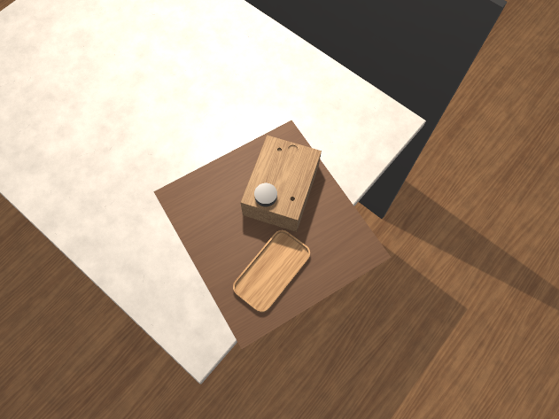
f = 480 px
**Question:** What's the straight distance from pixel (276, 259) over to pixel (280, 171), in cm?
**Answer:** 20.5

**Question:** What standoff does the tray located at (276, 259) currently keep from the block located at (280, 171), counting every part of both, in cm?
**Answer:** 1.0

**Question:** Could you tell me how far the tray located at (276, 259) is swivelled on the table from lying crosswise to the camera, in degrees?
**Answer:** 52

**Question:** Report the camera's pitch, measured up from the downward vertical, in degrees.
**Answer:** 22

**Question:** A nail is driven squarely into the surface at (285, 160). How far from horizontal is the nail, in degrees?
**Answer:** 90

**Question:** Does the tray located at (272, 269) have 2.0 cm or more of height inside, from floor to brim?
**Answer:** no

